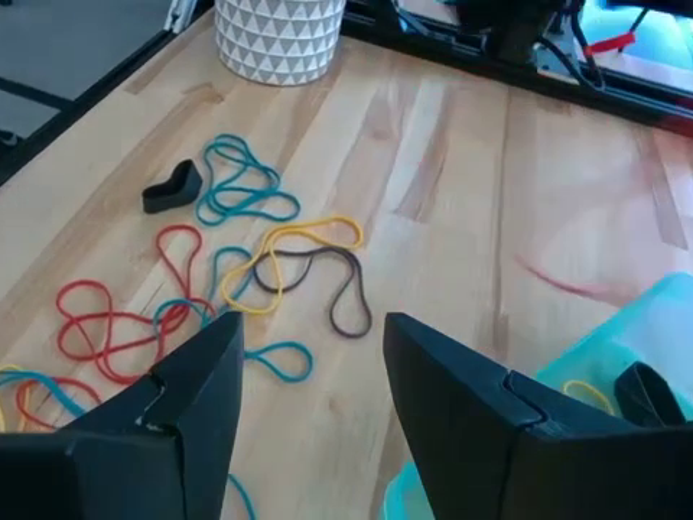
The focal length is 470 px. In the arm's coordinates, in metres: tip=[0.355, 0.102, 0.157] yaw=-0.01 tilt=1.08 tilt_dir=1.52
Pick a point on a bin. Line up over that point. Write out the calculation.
Bin: pixel (673, 340)
Where the gripper would land: (277, 513)
Gap right in the picture ≈ 0.285 m
Gap up in the picture ≈ 0.117 m
Picture right, in the arm's axes = (cos(yaw), sin(yaw)) = (cos(-0.01), sin(-0.01)) = (1.000, -0.010)
Picture up, in the arm's axes = (-sin(yaw), cos(yaw)) = (0.010, 1.000)
Move = gap right × picture right + gap up × picture up = 0.285 × (1.000, -0.010) + 0.117 × (0.010, 1.000) = (0.286, 0.114) m
New position = tip + move = (0.355, 0.102) + (0.286, 0.114) = (0.641, 0.216) m
Distance to move = √(0.286² + 0.114²) = 0.308 m
Lined up already (within 0.02 m)? 0.308 ≥ 0.02, so no
